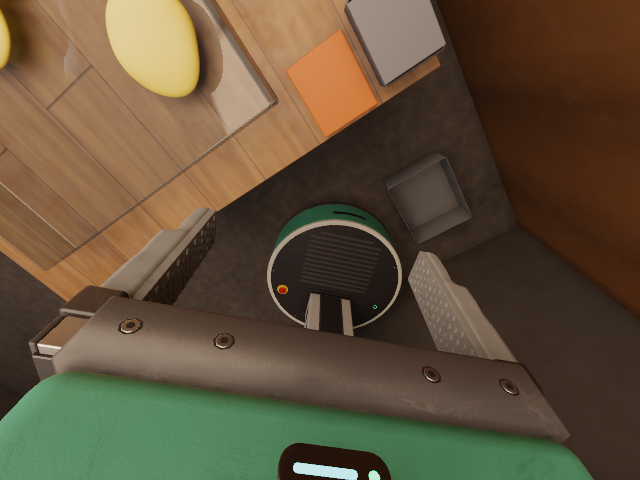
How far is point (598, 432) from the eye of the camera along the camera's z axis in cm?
73.9

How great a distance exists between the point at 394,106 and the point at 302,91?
79.6cm

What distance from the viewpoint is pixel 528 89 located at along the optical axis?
798 millimetres

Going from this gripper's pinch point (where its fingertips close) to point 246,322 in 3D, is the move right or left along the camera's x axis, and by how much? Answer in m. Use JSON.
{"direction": "left", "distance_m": 0.017}

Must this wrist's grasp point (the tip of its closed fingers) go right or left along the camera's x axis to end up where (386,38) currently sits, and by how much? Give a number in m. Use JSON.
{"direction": "right", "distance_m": 0.098}

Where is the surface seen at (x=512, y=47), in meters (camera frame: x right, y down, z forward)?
(0.498, -0.498, 0.770)

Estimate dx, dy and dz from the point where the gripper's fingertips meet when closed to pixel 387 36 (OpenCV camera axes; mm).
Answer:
(99, -300, 269)

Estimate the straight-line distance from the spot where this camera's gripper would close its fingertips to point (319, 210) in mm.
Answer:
1093

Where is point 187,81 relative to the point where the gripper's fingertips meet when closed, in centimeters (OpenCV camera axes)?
(-21.1, -25.7, 31.2)

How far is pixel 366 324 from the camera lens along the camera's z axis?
147.9 cm

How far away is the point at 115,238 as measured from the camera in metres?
0.672

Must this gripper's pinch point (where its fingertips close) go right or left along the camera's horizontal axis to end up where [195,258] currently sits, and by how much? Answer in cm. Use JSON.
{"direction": "left", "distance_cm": 5.4}

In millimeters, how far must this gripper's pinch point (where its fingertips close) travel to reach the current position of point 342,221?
980

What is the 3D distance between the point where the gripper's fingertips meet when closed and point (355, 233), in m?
1.004

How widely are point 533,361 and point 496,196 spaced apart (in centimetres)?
72.6

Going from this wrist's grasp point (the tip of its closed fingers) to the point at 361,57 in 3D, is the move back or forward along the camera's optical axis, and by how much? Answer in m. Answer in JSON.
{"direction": "forward", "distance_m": 0.331}

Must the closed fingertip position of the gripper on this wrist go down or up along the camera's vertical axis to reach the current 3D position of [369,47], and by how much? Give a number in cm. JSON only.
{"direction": "up", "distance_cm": 28.8}

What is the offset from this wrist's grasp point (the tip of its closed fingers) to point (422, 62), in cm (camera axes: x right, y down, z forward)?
(15.8, -27.5, 29.0)

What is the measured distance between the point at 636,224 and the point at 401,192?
780 millimetres

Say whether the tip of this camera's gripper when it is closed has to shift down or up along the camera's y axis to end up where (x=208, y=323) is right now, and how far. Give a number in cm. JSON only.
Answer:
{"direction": "down", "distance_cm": 1.7}
